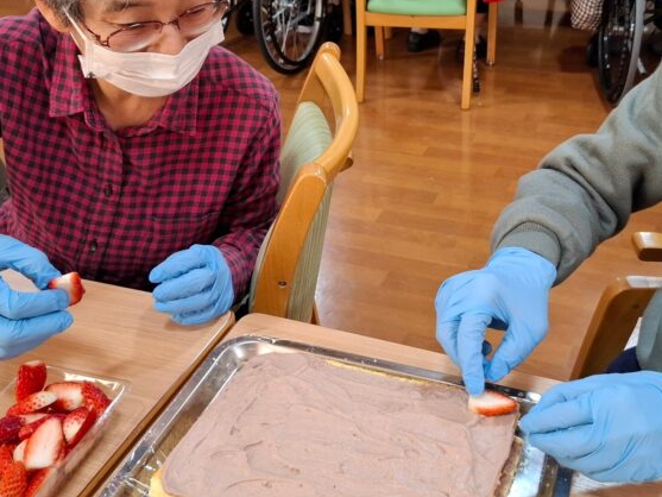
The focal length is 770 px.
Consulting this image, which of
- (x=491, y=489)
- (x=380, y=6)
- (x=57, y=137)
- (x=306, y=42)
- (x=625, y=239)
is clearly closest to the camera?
(x=491, y=489)

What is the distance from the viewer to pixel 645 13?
3.43 meters

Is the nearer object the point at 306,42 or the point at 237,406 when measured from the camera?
the point at 237,406

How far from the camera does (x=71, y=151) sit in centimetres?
121

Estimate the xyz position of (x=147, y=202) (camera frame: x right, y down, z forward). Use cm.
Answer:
(-29, -7, 122)

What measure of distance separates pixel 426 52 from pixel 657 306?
9.70ft

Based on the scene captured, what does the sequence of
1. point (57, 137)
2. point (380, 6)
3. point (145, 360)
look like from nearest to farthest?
point (145, 360) → point (57, 137) → point (380, 6)

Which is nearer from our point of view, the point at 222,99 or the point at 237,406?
the point at 237,406

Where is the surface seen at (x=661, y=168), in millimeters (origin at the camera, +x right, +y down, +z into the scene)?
(458, -111, 1043)

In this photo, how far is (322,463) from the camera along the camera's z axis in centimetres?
75

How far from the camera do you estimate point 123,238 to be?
1.25 meters

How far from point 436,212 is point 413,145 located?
0.51 metres

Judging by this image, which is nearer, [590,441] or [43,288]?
[590,441]

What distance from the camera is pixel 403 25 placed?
3.10m

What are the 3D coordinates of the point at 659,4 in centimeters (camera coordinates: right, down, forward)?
(134, -99, 303)

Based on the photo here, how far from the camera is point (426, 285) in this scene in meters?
2.24

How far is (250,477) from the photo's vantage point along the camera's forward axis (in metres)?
0.74

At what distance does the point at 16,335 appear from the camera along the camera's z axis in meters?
0.90

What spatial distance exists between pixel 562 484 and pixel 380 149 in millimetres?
2323

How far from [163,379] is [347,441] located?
0.25m

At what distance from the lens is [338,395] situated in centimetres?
82

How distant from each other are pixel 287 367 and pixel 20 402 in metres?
0.29

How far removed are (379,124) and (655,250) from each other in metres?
2.04
